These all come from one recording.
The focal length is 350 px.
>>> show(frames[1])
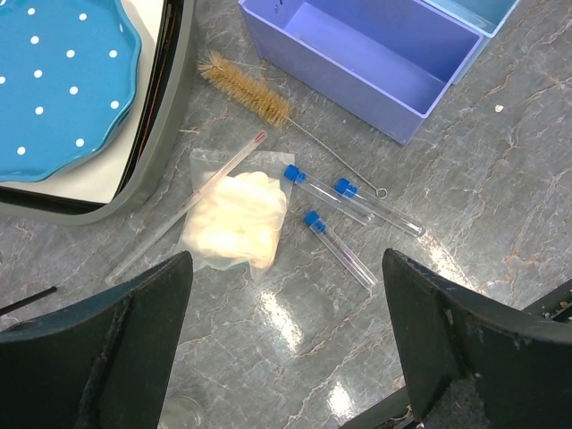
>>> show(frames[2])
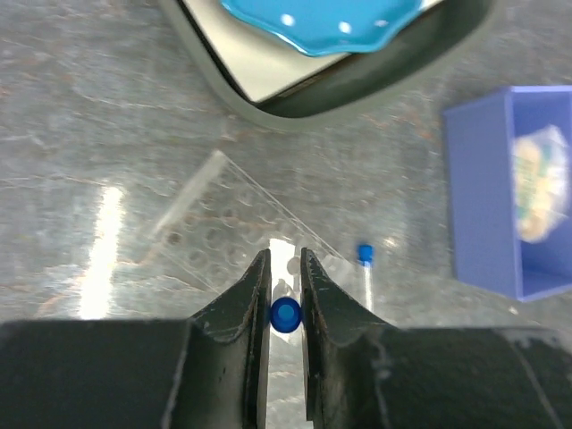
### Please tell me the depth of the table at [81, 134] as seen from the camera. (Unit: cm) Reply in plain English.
Along the camera's viewing axis, the table at [81, 134] is 23.5 cm out.

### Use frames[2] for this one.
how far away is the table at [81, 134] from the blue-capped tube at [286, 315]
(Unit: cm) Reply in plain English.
The real-world distance between the blue-capped tube at [286, 315] and the table at [81, 134] is approximately 19.7 cm.

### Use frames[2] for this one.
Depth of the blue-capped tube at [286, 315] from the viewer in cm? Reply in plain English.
The blue-capped tube at [286, 315] has a depth from the camera of 13.0 cm.

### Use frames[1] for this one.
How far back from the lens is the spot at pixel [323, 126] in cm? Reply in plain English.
The spot at pixel [323, 126] appears at a camera distance of 32.3 cm.

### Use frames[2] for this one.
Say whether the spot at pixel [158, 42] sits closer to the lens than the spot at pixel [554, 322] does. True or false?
True

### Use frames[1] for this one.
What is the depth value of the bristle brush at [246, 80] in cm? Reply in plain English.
The camera sees the bristle brush at [246, 80] at a depth of 31.7 cm.

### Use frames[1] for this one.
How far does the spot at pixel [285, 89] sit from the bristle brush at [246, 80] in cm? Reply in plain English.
Measured in 3D, the distance from the bristle brush at [246, 80] to the spot at pixel [285, 89] is 3.9 cm.

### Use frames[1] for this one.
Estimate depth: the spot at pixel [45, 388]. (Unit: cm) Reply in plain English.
The camera is separated from the spot at pixel [45, 388] by 6.1 cm.

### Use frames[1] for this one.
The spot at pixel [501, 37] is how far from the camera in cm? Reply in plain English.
As far as I can tell, the spot at pixel [501, 37] is 31.5 cm from the camera.

